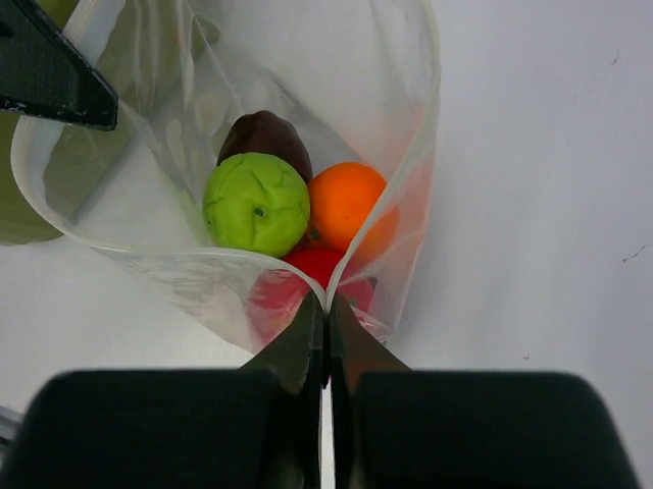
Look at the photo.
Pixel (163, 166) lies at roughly 410mm from the camera.
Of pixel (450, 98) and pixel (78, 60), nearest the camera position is pixel (78, 60).
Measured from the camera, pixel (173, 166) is 411mm away.
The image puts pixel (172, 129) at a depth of 412mm.
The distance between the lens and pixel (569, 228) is 355mm.
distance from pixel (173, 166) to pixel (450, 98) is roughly 286mm
